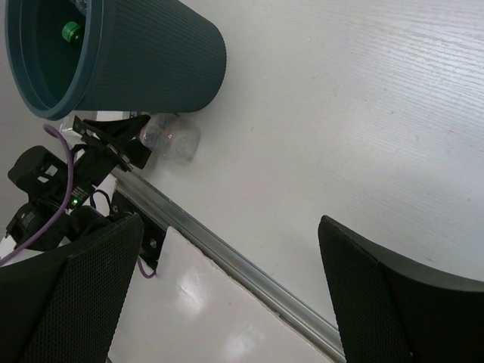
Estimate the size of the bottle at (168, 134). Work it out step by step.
True span ≈ 9.7 cm
Edge pixels: (148, 122), (195, 151)
Span in pixels = √((195 − 148)² + (151 − 122)²) = 55 px
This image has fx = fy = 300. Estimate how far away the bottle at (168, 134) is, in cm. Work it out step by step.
Depth = focal length × true span ÷ span in pixels = 300 × 9.7 ÷ 55 = 52.9 cm
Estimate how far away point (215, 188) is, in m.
0.533
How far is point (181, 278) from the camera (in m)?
0.599
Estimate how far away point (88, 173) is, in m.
0.508
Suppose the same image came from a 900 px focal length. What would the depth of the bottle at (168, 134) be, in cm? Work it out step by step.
Depth = focal length × true span ÷ span in pixels = 900 × 9.7 ÷ 55 = 158.7 cm
